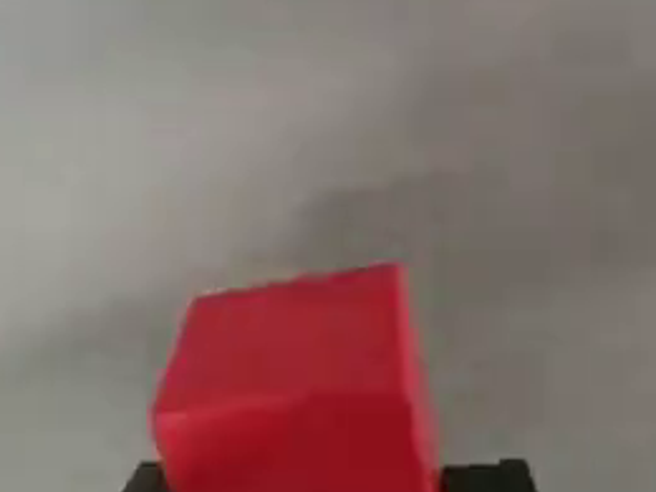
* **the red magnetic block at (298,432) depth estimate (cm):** 11.5
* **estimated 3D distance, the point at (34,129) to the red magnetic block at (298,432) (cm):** 12.4
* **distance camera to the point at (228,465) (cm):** 11.7
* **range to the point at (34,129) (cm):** 21.4
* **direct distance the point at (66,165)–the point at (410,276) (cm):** 8.0
